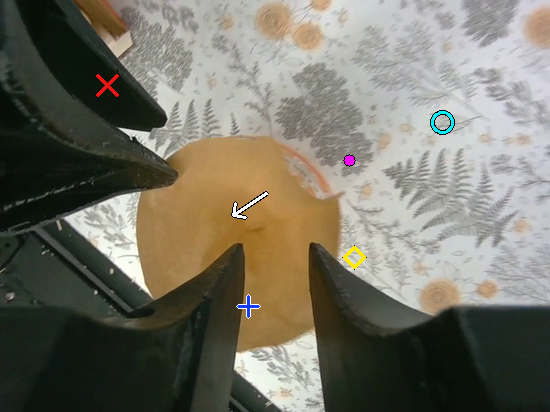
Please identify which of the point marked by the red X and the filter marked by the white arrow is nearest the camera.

The point marked by the red X.

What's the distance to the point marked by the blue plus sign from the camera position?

187 mm.

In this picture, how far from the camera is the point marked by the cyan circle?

370 mm.

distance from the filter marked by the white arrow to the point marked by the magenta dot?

202 mm.

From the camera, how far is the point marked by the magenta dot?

380 mm.

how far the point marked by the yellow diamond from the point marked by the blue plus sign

230 mm.

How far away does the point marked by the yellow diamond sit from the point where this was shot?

391 mm.

